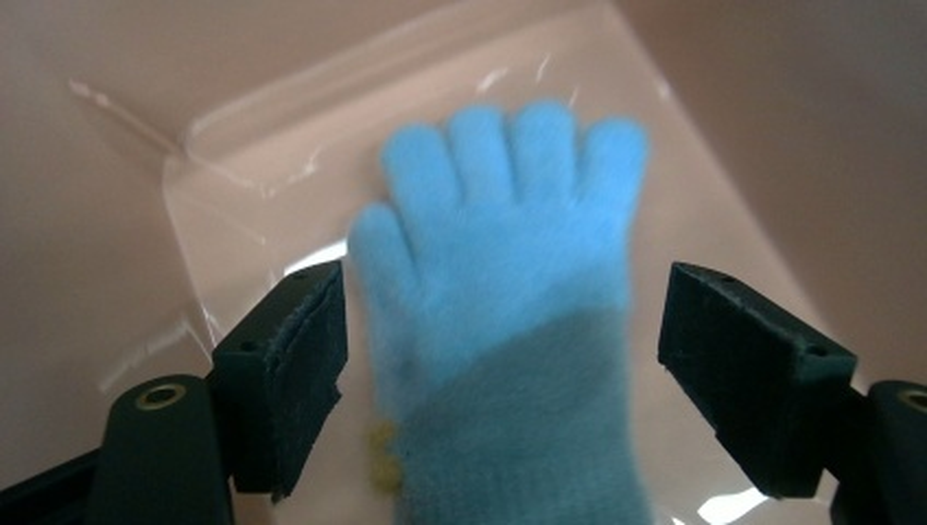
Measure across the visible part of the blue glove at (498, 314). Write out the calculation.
Physical size ≈ 7.7 cm
Edge pixels: (369, 316), (629, 313)
Size in pixels = √((629 - 369)² + (316 - 313)²) = 260 px
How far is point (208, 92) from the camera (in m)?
0.160
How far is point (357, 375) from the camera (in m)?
0.148
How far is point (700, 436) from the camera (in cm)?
14.4
